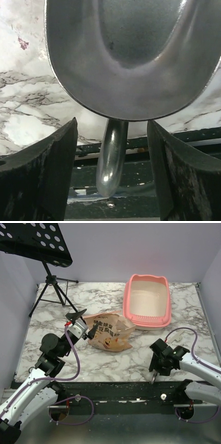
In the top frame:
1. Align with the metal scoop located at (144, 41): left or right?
right
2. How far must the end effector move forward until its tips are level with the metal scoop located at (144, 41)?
2.7 cm
